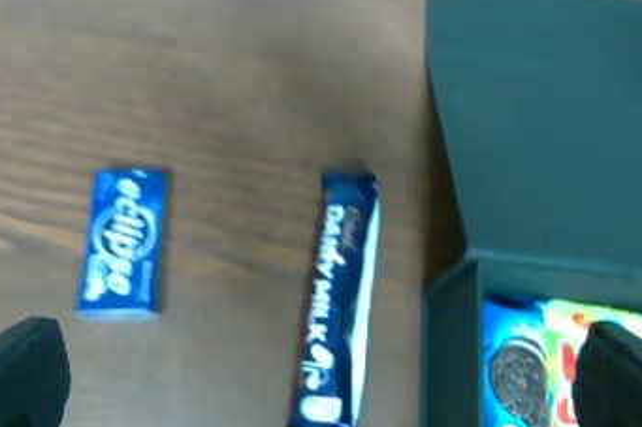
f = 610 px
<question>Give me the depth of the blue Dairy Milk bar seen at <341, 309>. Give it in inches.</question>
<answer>12.4</answer>
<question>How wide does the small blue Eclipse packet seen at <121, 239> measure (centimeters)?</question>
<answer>4.0</answer>
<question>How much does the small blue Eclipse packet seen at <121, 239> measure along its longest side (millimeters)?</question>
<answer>78</answer>
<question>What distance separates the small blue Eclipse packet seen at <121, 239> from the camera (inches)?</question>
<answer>12.5</answer>
